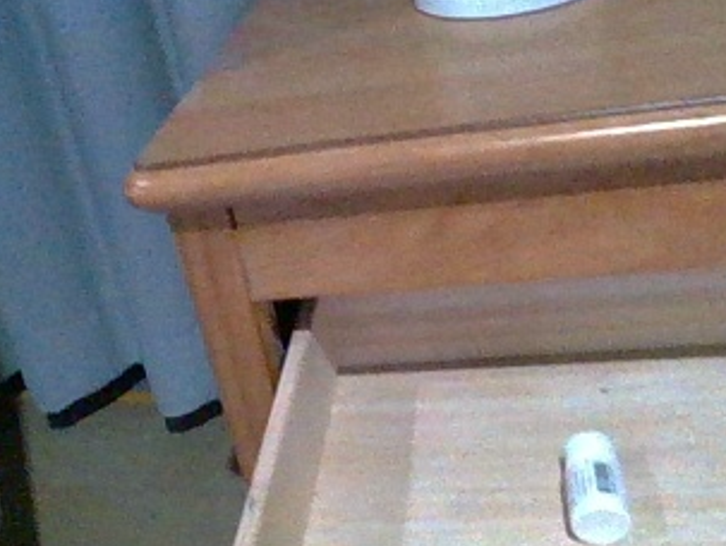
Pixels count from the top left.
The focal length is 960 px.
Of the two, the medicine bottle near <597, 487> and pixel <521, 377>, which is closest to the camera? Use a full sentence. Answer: Checking the medicine bottle near <597, 487> against pixel <521, 377>, the one with less depth is the medicine bottle near <597, 487>.
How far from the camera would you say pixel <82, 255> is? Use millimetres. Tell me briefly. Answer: The distance between the lens and pixel <82, 255> is 1064 mm.
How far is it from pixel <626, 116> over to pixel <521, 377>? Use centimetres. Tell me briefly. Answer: Pixel <626, 116> and pixel <521, 377> are 21.9 cm apart.
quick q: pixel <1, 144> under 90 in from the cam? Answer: yes
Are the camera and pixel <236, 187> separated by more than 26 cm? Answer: yes
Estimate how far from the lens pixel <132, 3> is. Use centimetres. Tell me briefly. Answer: Pixel <132, 3> sits 88.1 cm from the camera.
